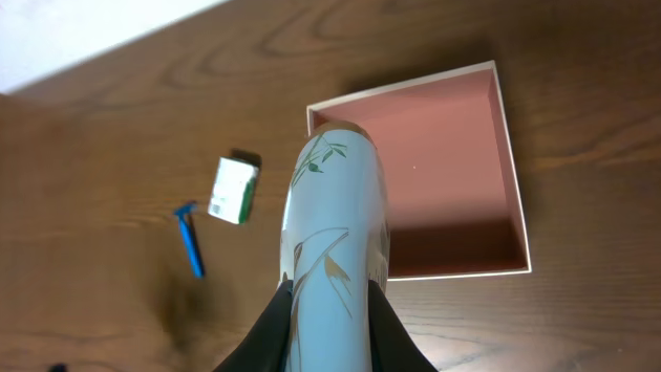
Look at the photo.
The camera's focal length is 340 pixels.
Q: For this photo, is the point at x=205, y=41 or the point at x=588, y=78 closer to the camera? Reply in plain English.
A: I'd say the point at x=588, y=78.
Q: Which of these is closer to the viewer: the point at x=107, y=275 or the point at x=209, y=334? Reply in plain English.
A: The point at x=209, y=334 is closest.
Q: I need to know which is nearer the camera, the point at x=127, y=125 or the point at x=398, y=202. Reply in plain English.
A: The point at x=398, y=202 is nearer.
